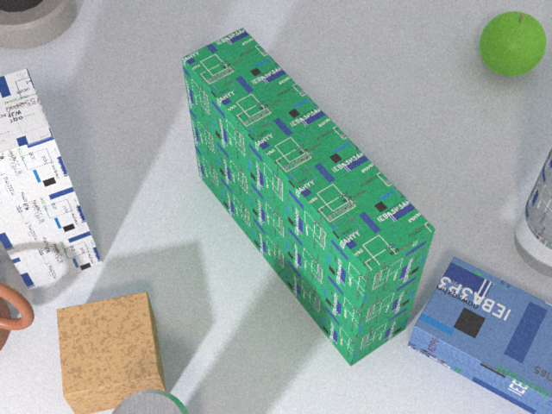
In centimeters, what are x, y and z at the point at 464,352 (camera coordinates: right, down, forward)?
(14.7, 11.3, 61.8)

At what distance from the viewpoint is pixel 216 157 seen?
67.9cm

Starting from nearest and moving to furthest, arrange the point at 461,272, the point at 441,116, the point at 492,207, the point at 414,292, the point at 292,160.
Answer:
1. the point at 292,160
2. the point at 414,292
3. the point at 461,272
4. the point at 492,207
5. the point at 441,116

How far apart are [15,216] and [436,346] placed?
345 mm

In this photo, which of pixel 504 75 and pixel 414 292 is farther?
pixel 504 75

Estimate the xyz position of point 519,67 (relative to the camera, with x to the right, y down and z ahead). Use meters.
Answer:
(0.244, -0.139, 0.794)

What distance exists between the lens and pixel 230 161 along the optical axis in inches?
25.68

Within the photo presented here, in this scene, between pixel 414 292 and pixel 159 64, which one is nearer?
pixel 414 292

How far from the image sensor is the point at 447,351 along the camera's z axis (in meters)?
0.630

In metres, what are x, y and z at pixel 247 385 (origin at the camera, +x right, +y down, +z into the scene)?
(-0.023, 0.145, 0.645)

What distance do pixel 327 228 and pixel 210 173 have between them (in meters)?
0.211

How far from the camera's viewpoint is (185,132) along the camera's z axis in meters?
0.791

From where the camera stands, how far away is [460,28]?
0.868 meters

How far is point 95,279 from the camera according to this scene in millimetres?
701

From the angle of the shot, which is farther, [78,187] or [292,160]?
[78,187]

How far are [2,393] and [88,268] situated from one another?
0.419 feet

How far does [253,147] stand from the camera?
588 millimetres

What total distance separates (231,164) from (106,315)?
0.516 feet

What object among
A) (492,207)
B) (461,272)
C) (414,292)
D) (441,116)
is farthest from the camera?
(441,116)

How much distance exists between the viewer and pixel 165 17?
882 millimetres

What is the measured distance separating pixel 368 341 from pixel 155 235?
0.725 ft

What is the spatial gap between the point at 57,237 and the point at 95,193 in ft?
0.352

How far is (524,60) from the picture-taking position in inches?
31.02
